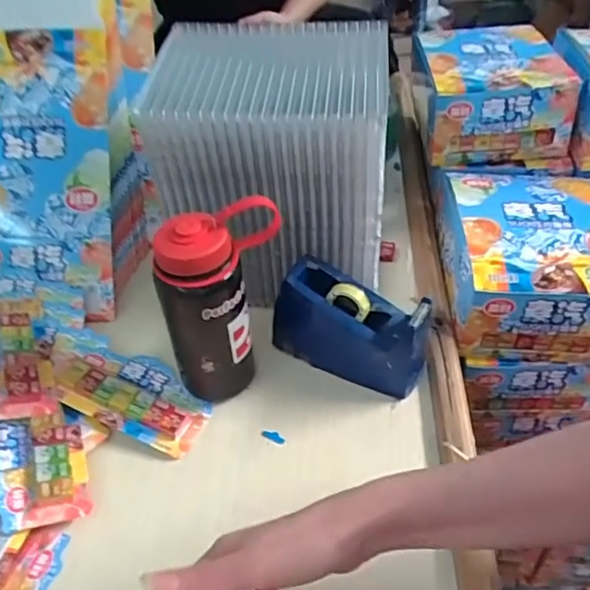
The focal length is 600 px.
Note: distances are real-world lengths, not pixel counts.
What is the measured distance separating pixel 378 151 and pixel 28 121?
1.176 ft

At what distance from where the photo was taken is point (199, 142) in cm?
48.2

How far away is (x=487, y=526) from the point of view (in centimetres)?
34.2

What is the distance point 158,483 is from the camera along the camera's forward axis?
1.586 ft

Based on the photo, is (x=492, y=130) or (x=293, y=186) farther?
(x=492, y=130)

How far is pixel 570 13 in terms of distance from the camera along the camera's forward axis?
2.041m

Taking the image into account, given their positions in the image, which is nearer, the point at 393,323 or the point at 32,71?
the point at 393,323

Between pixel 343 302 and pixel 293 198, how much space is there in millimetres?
99

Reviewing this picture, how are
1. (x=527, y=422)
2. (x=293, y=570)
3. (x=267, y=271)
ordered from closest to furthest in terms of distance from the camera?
(x=293, y=570), (x=267, y=271), (x=527, y=422)

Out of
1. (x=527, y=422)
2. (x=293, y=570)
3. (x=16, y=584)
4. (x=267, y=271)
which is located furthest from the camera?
(x=527, y=422)

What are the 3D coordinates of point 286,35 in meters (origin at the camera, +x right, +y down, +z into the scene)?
(-0.008, -0.240, 0.558)

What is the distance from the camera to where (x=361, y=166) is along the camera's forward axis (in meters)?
0.483

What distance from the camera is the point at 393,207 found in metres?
0.733

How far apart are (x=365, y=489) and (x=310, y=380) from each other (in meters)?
0.211

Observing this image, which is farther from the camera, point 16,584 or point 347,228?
point 347,228

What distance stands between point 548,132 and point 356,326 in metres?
0.338

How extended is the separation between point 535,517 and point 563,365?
0.928ft

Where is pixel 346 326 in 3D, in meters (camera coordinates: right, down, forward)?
(0.044, 0.027, 0.517)

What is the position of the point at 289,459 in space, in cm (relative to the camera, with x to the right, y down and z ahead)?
(-0.4, 13.7, 50.0)

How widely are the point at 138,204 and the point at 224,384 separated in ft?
0.852

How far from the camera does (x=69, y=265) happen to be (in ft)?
1.988

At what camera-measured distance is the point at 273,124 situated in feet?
1.513

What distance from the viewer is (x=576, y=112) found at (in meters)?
0.645
